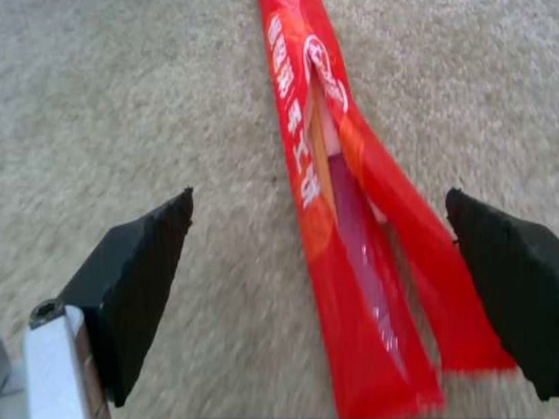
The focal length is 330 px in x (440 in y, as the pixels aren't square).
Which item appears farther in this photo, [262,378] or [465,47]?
[465,47]

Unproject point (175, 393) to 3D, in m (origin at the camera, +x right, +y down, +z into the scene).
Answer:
(-0.044, 0.058, 0.141)

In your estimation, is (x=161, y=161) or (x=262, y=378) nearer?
(x=262, y=378)

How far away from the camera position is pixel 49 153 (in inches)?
7.99

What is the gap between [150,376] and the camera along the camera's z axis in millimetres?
145

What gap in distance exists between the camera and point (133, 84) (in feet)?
0.730

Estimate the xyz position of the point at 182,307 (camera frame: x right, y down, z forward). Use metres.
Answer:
(-0.045, 0.034, 0.156)

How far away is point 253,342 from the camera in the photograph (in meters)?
0.147

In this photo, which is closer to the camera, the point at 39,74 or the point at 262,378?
the point at 262,378

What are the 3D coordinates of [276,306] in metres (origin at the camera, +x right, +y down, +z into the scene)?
(-0.001, 0.033, 0.153)

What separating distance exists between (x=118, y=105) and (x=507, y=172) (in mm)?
231

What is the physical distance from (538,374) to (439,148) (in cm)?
11.6

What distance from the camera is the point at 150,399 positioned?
5.56 inches

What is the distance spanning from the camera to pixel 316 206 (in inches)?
5.84

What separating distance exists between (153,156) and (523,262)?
0.591 feet

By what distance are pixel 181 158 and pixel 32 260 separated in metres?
0.084

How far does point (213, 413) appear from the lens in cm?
13.7

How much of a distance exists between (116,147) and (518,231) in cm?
20.1

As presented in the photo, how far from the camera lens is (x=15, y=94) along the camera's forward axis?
0.745 ft

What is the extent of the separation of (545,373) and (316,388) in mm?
81

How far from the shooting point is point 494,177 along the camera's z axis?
16.7 centimetres
